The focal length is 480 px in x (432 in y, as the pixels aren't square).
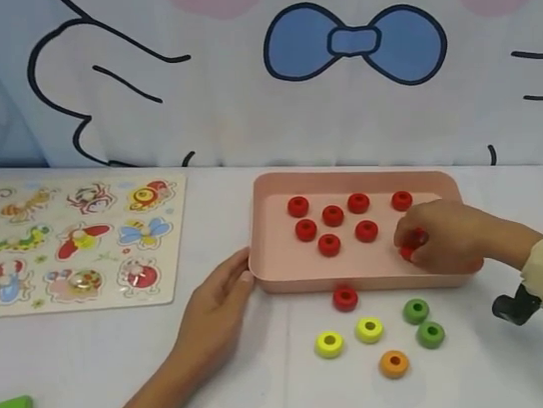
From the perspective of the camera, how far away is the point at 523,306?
1.430ft

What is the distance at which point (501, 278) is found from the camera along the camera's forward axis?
565 millimetres

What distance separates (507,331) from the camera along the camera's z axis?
1.641 ft

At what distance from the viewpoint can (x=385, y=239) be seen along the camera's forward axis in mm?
602

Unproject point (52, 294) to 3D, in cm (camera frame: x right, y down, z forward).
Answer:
(-23.6, 11.0, 56.7)

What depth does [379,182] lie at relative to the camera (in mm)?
647

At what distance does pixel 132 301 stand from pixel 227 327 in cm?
13.7

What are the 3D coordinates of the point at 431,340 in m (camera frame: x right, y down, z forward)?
(0.171, 0.161, 0.494)

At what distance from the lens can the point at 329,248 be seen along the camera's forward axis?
58.1 centimetres

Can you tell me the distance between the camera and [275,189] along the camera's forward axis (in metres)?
0.651

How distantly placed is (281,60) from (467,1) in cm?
21.9

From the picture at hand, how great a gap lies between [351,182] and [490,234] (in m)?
0.249

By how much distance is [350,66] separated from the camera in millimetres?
596

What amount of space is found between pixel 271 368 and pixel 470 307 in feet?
0.773

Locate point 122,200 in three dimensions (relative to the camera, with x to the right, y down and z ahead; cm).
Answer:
(-19.1, -0.5, 66.7)

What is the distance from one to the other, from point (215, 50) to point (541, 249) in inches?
16.26

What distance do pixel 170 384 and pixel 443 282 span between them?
324mm

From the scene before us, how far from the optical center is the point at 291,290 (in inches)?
22.05
